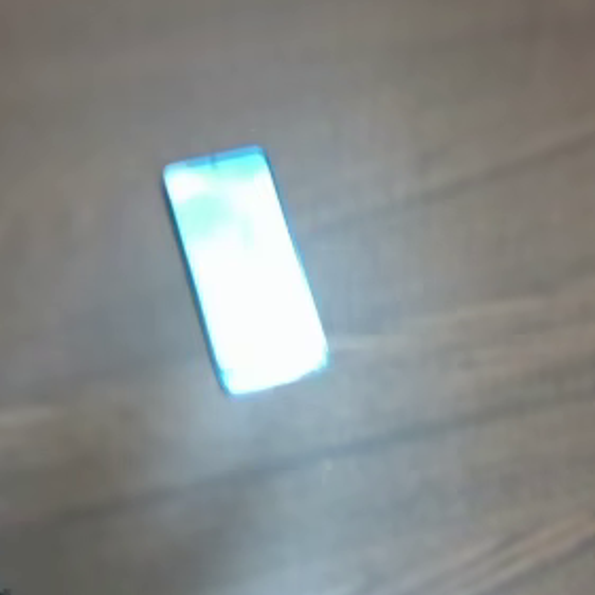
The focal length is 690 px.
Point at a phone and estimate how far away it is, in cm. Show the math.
Pixel: (253, 295)
Edges: (210, 154), (279, 383)
Apparent size = sqrt((279 - 210)^2 + (383 - 154)^2) = 239 px
Real size: about 16.4 cm
Distance = focal length * real size / apparent size = 690 * 16.4 / 239 = 47.3 cm
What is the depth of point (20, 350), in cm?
43.4
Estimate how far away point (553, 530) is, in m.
0.488
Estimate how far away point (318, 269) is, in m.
0.480
